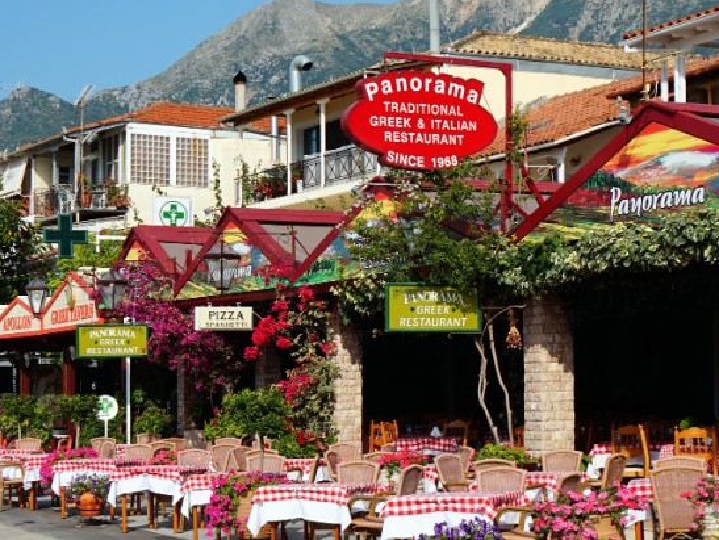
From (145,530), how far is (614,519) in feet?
31.7

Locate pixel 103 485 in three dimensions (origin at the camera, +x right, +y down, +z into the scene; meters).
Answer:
(-3.64, 3.06, 21.56)

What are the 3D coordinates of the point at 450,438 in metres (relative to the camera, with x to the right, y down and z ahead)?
(1.40, 2.59, 23.24)

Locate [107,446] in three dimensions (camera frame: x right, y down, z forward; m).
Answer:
(-4.03, 2.81, 24.25)

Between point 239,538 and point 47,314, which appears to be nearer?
point 239,538

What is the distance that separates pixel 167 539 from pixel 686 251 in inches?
296

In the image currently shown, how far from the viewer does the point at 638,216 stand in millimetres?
17519

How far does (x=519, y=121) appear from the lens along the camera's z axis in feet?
70.5

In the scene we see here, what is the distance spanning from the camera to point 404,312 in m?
19.5

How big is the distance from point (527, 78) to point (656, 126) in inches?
936

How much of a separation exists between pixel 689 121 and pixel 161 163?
39.7m

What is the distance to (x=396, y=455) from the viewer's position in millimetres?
19971

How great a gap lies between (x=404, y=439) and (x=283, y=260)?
11.7 ft

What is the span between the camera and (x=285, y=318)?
2405cm

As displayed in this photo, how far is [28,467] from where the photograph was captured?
78.6 feet

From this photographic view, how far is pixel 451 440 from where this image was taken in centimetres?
2264

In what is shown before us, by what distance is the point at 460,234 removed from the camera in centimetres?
2033

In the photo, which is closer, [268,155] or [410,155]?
[410,155]

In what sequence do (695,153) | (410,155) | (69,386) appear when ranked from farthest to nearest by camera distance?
(69,386) → (410,155) → (695,153)

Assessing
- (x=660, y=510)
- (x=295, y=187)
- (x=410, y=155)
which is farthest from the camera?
(x=295, y=187)

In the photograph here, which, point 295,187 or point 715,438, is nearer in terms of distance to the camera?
point 715,438

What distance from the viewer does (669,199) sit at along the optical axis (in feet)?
55.8

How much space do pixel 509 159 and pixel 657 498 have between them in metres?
8.43
